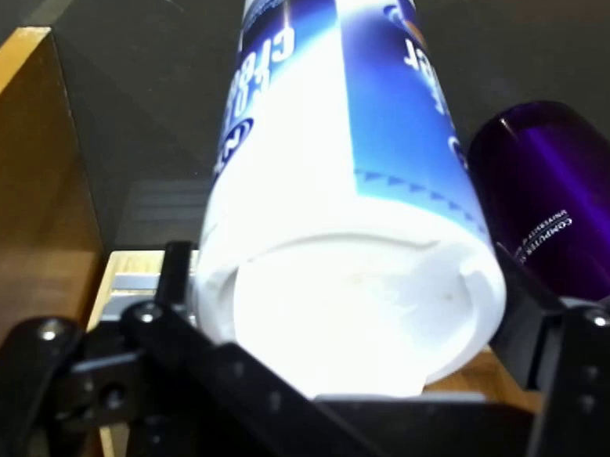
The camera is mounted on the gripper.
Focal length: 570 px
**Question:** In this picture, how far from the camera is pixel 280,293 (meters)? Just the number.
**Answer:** 0.136

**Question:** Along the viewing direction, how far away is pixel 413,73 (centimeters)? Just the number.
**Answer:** 17.3

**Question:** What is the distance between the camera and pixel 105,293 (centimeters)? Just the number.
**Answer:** 36.5

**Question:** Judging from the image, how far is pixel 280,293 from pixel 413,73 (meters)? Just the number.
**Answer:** 0.080

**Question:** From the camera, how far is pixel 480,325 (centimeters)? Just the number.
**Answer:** 14.6

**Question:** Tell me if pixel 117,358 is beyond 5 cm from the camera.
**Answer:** yes

